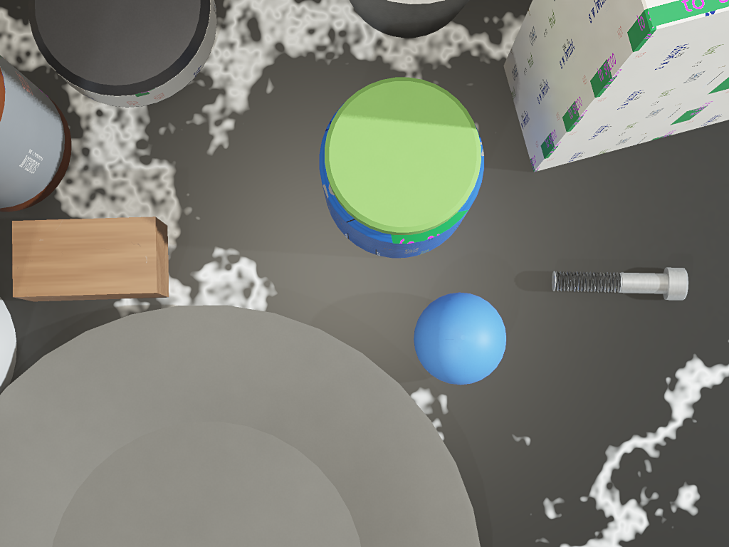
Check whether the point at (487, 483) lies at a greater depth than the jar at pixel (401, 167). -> Yes.
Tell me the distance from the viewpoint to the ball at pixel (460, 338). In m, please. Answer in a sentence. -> The camera sees the ball at pixel (460, 338) at a depth of 0.593 metres.
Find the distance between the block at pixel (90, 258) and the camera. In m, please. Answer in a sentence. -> Measured from the camera, the block at pixel (90, 258) is 0.602 metres away.
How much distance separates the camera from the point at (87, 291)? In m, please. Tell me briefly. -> The point at (87, 291) is at a depth of 0.601 metres.
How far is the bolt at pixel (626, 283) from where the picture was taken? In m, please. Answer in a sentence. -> The bolt at pixel (626, 283) appears at a camera distance of 0.625 metres.
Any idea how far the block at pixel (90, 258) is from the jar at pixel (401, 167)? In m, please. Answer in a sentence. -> The Euclidean distance from the block at pixel (90, 258) to the jar at pixel (401, 167) measures 0.156 metres.
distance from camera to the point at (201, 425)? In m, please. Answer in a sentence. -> As far as I can tell, the point at (201, 425) is 0.629 metres from the camera.
